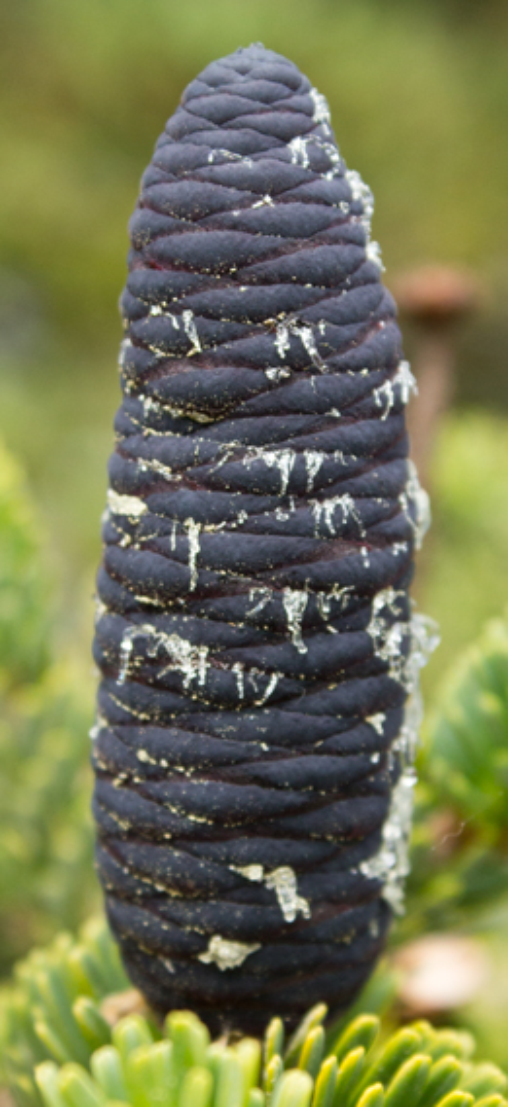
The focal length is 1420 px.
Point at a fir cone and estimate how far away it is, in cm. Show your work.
Position in the image: (257, 567)
Edges: (250, 1026), (257, 45)
Apparent span = √((257 − 250)² + (1026 − 45)²) = 981 px
Actual span ≈ 8.4 cm
Distance = focal length × actual span ÷ apparent span = 1420 × 8.4 ÷ 981 = 12.2 cm
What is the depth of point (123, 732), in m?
0.13
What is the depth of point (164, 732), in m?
0.12
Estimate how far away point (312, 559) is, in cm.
12.0
